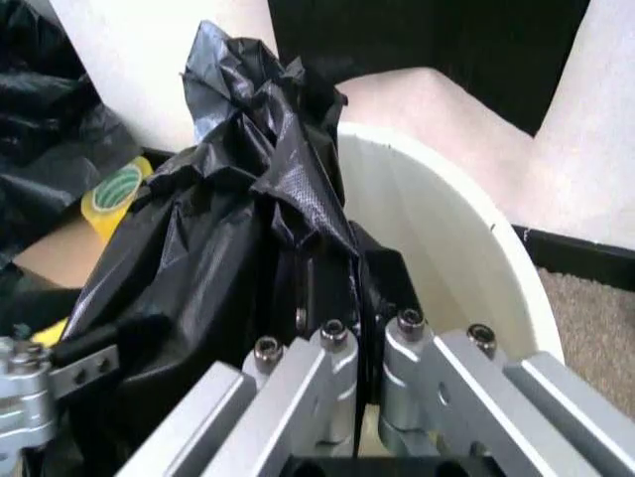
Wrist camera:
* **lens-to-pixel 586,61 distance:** 11.9 inches
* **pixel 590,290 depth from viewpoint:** 17.1 inches
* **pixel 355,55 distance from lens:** 14.1 inches
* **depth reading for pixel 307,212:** 5.1 inches
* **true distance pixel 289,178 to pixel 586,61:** 13.2 inches
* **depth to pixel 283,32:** 13.2 inches
